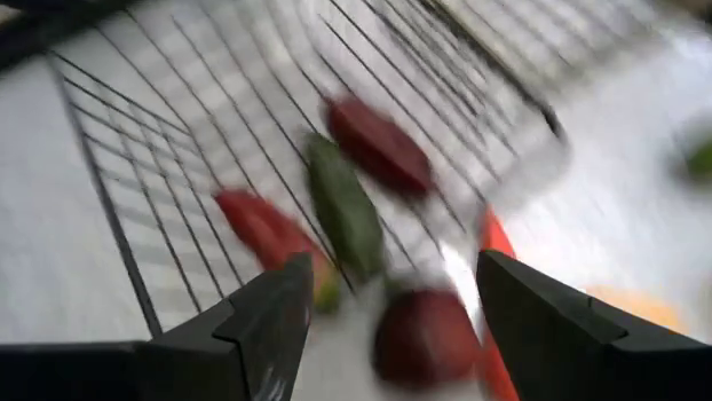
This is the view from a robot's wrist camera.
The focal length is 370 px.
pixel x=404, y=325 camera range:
0.224 metres
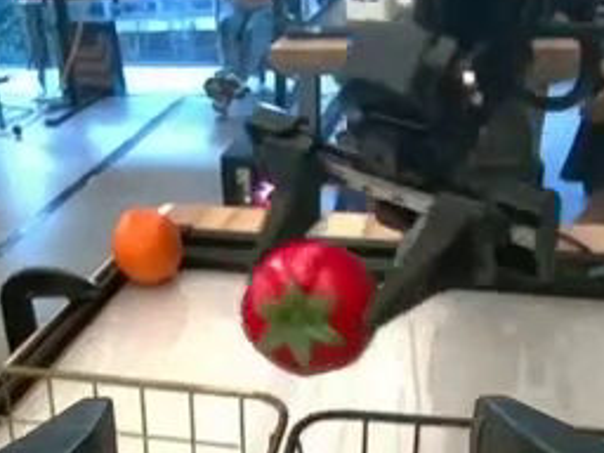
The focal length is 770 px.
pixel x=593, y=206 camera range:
2.454 metres
